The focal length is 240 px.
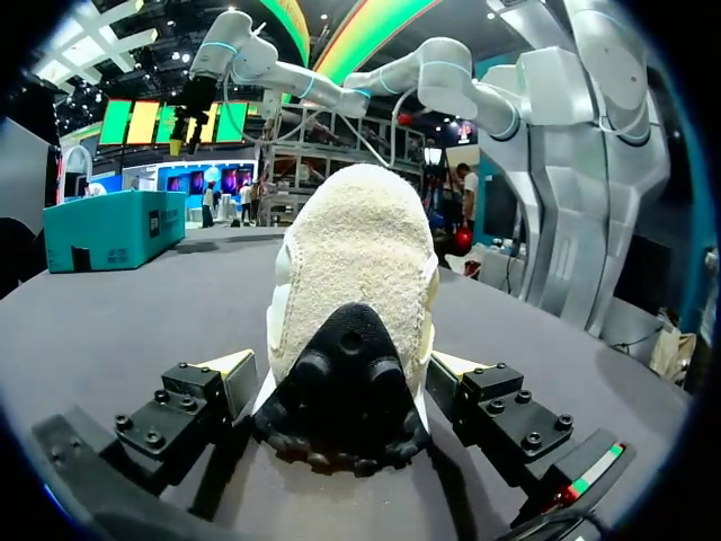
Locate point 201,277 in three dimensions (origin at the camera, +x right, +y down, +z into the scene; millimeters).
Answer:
(-223, 12, 299)

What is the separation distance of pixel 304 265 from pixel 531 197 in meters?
0.704

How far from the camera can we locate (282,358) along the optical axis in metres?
0.071

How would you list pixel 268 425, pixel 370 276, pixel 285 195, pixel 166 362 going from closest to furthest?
1. pixel 370 276
2. pixel 268 425
3. pixel 166 362
4. pixel 285 195

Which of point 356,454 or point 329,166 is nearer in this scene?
point 356,454

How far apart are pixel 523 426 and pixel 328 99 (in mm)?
832

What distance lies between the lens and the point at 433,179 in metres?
2.925

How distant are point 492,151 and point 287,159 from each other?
2092 millimetres

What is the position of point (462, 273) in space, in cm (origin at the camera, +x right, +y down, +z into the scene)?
(107.4, 3.3, 218.3)

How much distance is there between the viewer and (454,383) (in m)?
0.078

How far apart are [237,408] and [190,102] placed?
0.570 metres

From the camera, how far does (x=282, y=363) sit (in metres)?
0.071

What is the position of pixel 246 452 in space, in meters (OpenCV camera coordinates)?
(-0.052, 0.088, 0.081)

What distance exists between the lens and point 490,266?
1.065m

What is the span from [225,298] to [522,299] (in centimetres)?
77.9

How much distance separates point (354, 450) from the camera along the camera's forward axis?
7.5 cm

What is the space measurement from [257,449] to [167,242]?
56.2cm

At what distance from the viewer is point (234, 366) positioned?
8.0cm

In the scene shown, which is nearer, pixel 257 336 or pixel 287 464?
pixel 287 464

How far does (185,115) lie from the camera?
1.091 ft

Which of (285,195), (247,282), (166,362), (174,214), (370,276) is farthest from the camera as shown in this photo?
(285,195)

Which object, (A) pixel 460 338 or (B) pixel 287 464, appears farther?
(A) pixel 460 338

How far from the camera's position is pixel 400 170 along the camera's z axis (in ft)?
8.453
